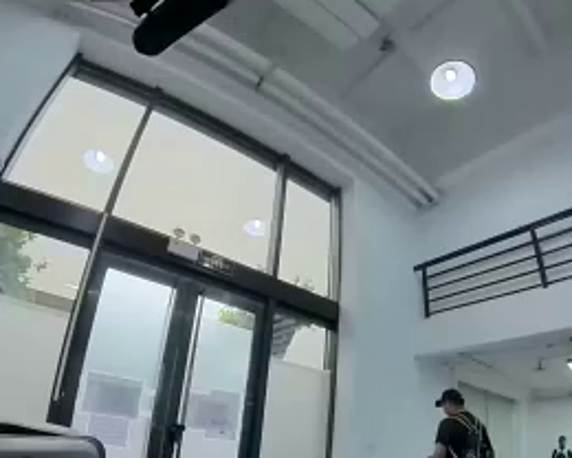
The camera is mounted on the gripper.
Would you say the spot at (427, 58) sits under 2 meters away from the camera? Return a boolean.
False
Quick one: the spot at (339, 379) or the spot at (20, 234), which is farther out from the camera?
The spot at (339, 379).
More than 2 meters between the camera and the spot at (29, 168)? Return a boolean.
True
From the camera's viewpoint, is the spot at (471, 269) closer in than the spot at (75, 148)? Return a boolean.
False
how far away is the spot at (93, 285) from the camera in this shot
2.25 meters.
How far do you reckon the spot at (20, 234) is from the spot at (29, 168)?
0.60 meters.
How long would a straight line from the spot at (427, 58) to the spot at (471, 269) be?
2.79 meters.
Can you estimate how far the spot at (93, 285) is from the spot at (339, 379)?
2.50 meters.
